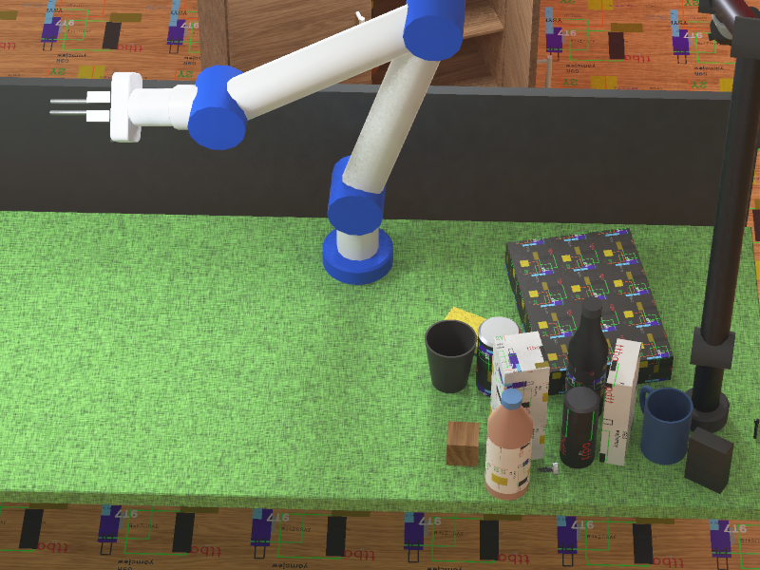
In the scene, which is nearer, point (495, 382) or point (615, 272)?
point (495, 382)

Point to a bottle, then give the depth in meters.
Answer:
(508,448), 3.669 meters

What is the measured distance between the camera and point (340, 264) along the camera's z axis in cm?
404.9

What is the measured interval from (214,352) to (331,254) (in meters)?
0.261

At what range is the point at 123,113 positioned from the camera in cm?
384.0

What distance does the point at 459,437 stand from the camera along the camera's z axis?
377.7 cm

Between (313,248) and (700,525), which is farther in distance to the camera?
(700,525)

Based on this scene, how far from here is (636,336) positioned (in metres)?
3.911

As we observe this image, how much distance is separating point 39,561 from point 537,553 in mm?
917

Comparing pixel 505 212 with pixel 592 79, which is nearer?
pixel 505 212

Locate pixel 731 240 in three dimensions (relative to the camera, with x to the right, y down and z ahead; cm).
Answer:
(50.5, -6.4, 362.5)

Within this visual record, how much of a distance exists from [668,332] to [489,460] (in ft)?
1.466

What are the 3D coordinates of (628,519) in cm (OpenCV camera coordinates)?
(46.4, 43.7, 470.9)

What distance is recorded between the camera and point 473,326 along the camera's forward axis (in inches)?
156.18

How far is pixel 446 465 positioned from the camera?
12.466ft

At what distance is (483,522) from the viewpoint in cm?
470.3

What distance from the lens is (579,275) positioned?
4005 mm

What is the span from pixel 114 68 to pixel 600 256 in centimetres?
188.2
